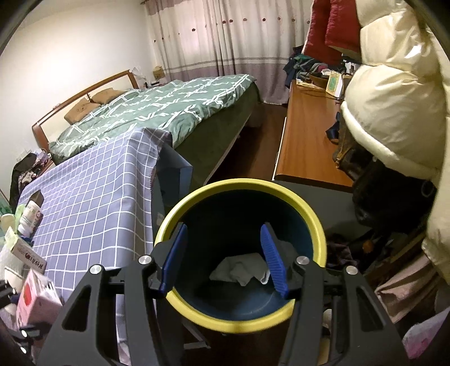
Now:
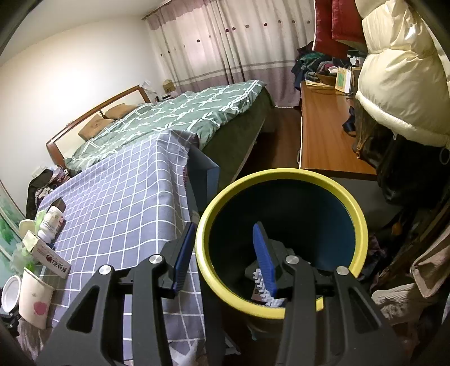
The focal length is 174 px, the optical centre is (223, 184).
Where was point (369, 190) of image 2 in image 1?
[344, 201]
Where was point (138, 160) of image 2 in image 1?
[110, 158]
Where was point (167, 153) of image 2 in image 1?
[137, 153]
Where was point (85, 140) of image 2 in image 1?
[71, 124]
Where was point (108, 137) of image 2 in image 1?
[93, 122]
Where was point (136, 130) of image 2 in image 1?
[120, 117]
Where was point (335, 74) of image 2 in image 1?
[327, 77]
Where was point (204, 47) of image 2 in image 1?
[198, 37]
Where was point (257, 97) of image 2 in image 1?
[244, 91]
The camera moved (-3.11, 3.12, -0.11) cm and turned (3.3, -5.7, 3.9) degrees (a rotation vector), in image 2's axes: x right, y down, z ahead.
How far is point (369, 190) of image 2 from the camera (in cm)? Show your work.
In image 1: (344, 201)
Lens distortion: too large to triangulate
Depth ≈ 39.0 cm
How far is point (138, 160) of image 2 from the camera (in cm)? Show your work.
In image 1: (110, 158)
Lens distortion: too large to triangulate
Depth ≈ 34.0 cm
